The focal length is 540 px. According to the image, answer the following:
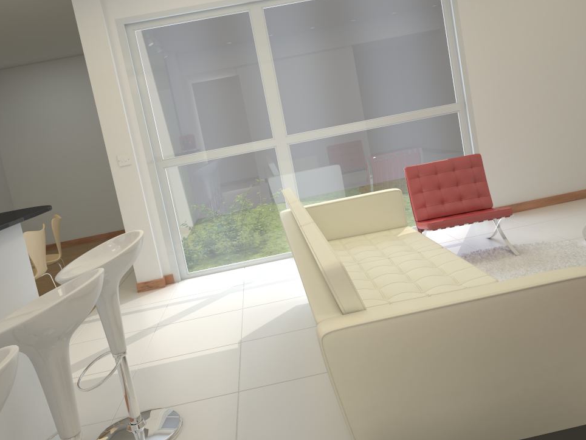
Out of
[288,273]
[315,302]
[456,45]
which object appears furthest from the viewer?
[456,45]

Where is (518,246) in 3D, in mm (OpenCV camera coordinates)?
(1924, 227, 4609)

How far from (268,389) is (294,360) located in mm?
337

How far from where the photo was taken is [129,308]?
198 inches

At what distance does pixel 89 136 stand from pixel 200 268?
15.8ft

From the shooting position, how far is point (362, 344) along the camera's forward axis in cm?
174

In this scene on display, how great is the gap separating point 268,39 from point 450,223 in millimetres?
2611

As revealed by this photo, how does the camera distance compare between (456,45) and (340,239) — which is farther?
(456,45)

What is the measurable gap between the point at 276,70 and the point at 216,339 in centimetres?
287

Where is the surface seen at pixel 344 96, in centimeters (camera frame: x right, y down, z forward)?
(53, -128, 554)

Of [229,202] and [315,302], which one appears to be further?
[229,202]

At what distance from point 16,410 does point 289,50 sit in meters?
4.16

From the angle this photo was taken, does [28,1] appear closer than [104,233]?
Yes

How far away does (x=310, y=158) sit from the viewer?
221 inches

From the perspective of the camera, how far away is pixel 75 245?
9.54 m

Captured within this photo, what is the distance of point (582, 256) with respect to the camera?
408cm

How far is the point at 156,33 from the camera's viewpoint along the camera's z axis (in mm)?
5292

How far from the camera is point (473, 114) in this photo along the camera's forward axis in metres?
5.61

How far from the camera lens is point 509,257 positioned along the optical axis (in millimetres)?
4392

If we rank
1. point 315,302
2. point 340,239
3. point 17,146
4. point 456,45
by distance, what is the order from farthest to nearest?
point 17,146 > point 456,45 > point 340,239 > point 315,302

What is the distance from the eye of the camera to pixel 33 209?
9.35 ft

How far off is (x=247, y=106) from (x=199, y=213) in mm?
1221

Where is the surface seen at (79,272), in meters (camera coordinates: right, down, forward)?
(-1.02, 0.25, 2.59)
